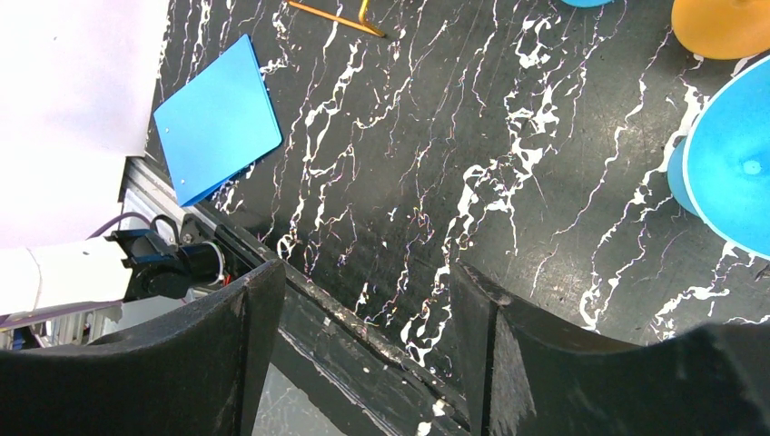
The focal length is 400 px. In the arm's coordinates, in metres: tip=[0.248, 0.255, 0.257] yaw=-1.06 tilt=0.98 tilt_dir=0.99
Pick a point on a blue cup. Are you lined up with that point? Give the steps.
Blue cup: pixel (723, 206)
Going straight down, the gripper lands at: (526, 230)
Error right in the image: about 0.118 m
Error up in the image: about 0.023 m
Image right, in the arm's axes = (cos(yaw), sin(yaw)) = (cos(-1.06), sin(-1.06)) = (0.489, -0.872)
Image up, in the arm's axes = (-sin(yaw), cos(yaw)) = (0.872, 0.489)
Move = error right * image right + error up * image up = 0.118 * (0.489, -0.872) + 0.023 * (0.872, 0.489) = (0.078, -0.092) m
Target = tip + move = (0.248, 0.255) + (0.078, -0.092) = (0.326, 0.163) m
Length of the move = sqrt(0.078^2 + (-0.092)^2) = 0.121 m
Lined up (within 0.02 m)? 0.121 >= 0.02, so no
